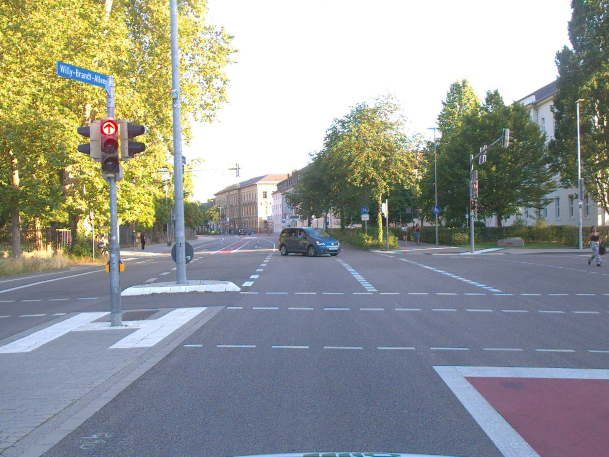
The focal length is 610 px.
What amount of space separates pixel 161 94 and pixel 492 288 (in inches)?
1161

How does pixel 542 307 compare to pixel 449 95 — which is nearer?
pixel 542 307

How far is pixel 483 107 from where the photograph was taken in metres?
47.8

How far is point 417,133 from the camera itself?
4126 centimetres

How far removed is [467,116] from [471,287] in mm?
33451

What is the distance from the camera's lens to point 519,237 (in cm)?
4111

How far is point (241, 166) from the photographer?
1645 inches

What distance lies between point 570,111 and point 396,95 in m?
11.9

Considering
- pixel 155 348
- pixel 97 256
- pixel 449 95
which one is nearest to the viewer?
pixel 155 348

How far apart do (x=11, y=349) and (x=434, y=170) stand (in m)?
47.5

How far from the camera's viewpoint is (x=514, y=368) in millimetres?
6758

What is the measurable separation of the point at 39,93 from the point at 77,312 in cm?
1784

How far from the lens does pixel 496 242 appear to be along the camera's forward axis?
43498mm

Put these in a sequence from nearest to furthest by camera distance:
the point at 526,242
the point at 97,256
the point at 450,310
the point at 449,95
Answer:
the point at 450,310 → the point at 97,256 → the point at 526,242 → the point at 449,95

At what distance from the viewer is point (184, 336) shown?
8.93m

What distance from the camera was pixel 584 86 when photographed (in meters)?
40.2

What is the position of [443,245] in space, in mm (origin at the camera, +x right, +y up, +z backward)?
(10112, -1180, -44351)

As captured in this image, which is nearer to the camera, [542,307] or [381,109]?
[542,307]

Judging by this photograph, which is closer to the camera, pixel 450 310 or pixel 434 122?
pixel 450 310

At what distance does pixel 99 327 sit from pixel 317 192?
204ft

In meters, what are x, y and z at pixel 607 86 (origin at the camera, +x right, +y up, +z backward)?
(19.24, 8.61, -38.50)

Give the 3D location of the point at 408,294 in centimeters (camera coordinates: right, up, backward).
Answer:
(249, -150, -1458)

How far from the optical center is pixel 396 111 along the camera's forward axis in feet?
141
